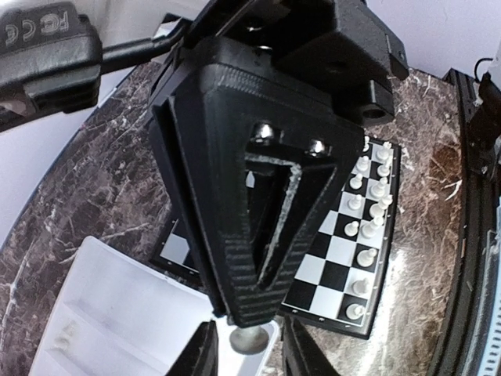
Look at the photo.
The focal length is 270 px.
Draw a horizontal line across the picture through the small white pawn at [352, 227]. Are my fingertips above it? no
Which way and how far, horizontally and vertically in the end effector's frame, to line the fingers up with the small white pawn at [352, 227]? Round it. right 13 cm, down 8 cm
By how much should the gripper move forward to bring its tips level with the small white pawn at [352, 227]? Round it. 19 cm
